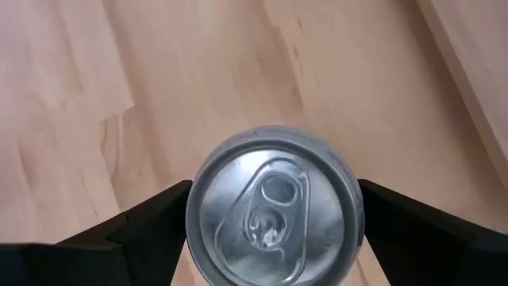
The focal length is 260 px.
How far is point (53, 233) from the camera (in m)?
0.25
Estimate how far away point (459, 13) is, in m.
0.14
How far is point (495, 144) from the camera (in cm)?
13.7
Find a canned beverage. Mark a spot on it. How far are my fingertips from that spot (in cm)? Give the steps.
Where the fingertips would meet: at (277, 188), depth ≈ 10.9 cm
Canned beverage: at (274, 215), depth ≈ 8.1 cm
Forward = object depth − fingertip depth = 8.1 − 10.9 = -2.8 cm
Right of the fingertips ≈ -0.4 cm
Down from the fingertips ≈ 0.4 cm
Total distance = √(forward² + right² + down²) = √((-2.8)² + (-0.4)² + 0.4²) = 2.9 cm
